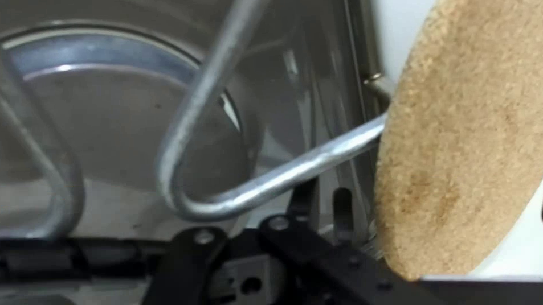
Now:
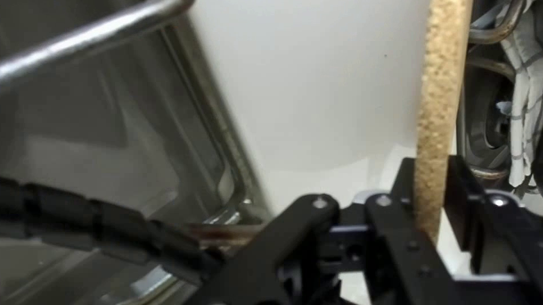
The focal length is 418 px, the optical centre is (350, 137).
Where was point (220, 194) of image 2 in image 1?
[369, 232]
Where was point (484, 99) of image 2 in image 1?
out of view
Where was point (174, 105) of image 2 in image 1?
[356, 164]
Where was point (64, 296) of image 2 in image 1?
hidden
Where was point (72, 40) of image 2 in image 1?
[341, 151]
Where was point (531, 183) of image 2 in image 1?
out of view
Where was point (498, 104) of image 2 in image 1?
out of view
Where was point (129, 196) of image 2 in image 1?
hidden
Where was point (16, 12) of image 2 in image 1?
[280, 103]
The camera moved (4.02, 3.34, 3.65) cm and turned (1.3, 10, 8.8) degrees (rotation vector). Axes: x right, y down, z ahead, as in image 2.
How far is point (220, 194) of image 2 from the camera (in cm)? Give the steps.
Same point in image 1: (369, 232)
Lens distortion: small
Corrected for the turn = (369, 232) rotated by (-1.3, -10, -8.8) degrees = (311, 244)
Parallax in x = 311 - 220 = 91 px
Pixels from centre = 311 - 350 = -39 px
Depth = (focal length * move right - pixels from centre * move ahead) / parallax = (418 * 4.02 - (-39) * 3.65) / 91 = (1680.36 - (-142.35)) / 91 = 1822.71 / 91 = 20.0 cm
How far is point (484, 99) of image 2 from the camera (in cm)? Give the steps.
Same point in image 1: out of view, so can't triangulate
Depth by eye ≈ 36.6 cm
